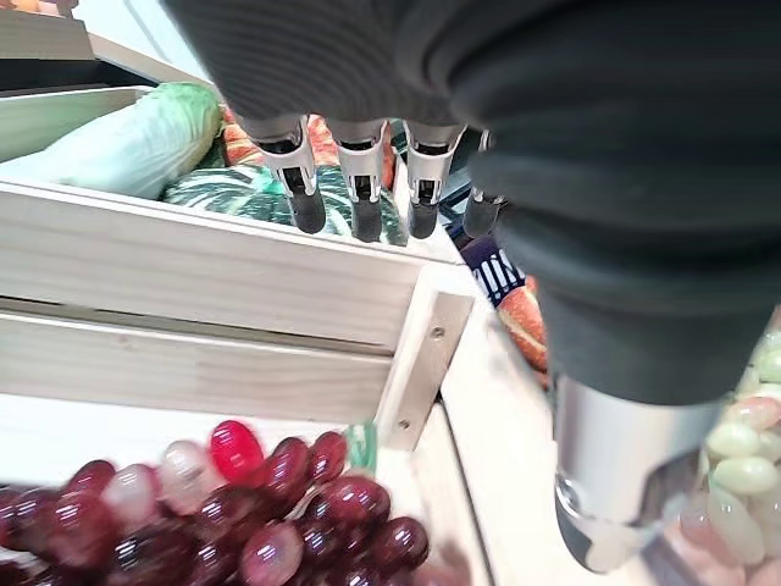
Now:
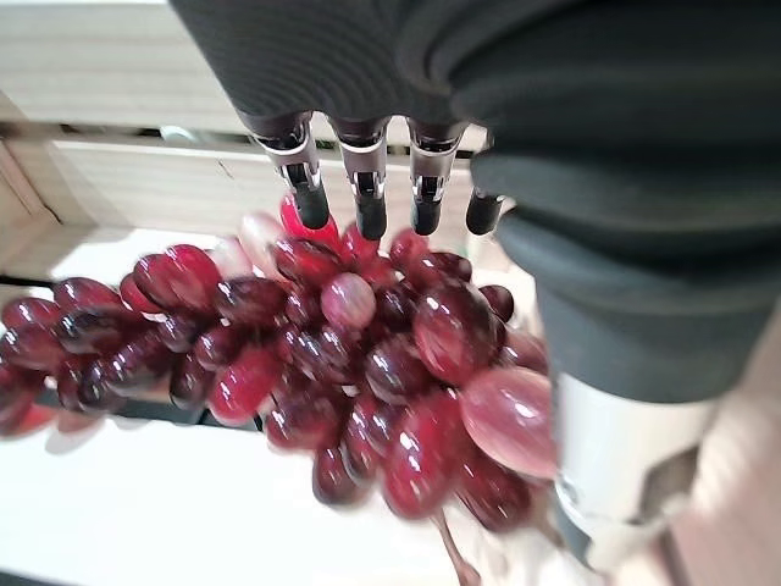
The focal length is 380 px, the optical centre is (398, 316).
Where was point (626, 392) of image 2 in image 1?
on the gripper
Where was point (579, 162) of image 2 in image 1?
on the gripper
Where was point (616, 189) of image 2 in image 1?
on the gripper
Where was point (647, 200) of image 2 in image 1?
on the gripper
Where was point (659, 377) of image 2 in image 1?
on the gripper
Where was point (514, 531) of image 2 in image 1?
out of view
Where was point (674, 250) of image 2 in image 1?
on the gripper
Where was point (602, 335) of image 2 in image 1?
on the gripper
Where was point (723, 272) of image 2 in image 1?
on the gripper
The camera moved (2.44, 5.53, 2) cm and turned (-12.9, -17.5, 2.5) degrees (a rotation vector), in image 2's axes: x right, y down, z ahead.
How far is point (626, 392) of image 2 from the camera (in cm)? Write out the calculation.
Same point in image 1: it moves with the camera, so can't triangulate
Estimated depth ≈ 6.5 cm
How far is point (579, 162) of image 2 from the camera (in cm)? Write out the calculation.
Same point in image 1: it moves with the camera, so can't triangulate
Estimated depth ≈ 5.2 cm
